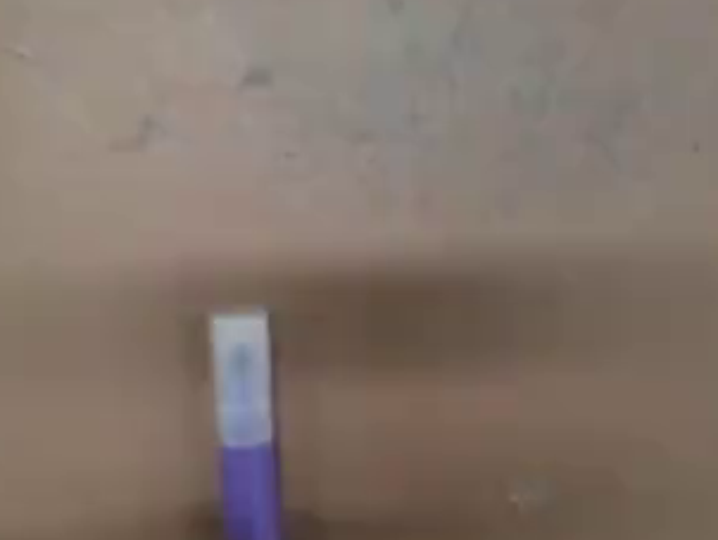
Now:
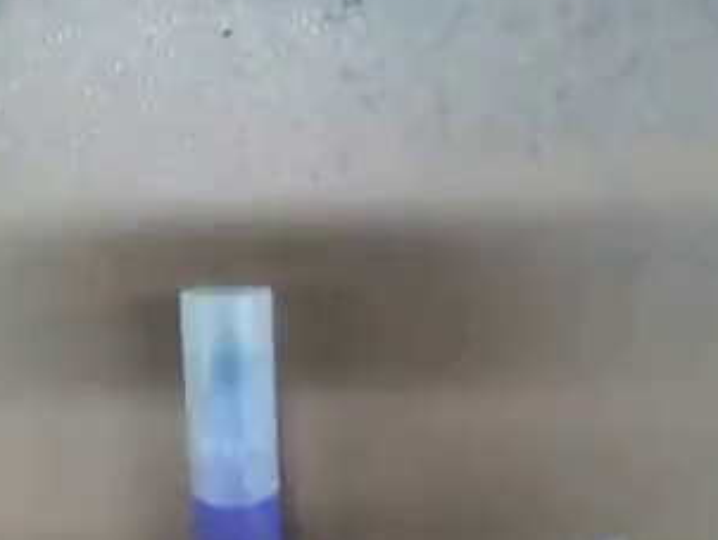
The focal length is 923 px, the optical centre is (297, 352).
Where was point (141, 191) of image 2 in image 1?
[232, 250]
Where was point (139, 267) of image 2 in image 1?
[230, 298]
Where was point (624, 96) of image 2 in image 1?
[538, 192]
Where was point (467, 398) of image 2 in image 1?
[439, 384]
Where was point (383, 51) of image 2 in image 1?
[385, 164]
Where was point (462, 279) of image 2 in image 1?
[435, 307]
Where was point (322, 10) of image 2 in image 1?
[347, 139]
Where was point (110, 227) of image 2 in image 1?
[212, 272]
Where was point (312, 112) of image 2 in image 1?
[340, 202]
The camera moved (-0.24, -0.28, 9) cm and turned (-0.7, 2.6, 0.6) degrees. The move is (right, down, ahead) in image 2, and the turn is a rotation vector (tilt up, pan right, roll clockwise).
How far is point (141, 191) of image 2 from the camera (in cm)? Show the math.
Match in image 1: (232, 250)
Lens distortion: small
Corrected for the turn = (232, 250) rotated by (0.7, -2.6, -0.6) degrees = (188, 239)
Disparity in y = 239 − 191 = 48 px
Pixels from centre = 239 − 352 = -113 px
Depth = (focal length × move down − pixels from centre × move ahead) ÷ disparity = (923 × (-0.28) − (-113) × 9) ÷ 48 = (-258.44 − (-1017)) ÷ 48 = 758.56 ÷ 48 = 15.8 cm
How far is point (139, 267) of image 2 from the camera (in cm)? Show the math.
Match in image 1: (230, 298)
Lens distortion: small
Corrected for the turn = (230, 298) rotated by (0.7, -2.6, -0.6) degrees = (187, 287)
Disparity in x = 187 − 139 = 48 px
Pixels from centre = 187 − 297 = -110 px
Depth = (focal length × move right − pixels from centre × move ahead) ÷ disparity = (923 × (-0.24) − (-110) × 9) ÷ 48 = (-221.52 − (-990)) ÷ 48 = 768.48 ÷ 48 = 16.0 cm
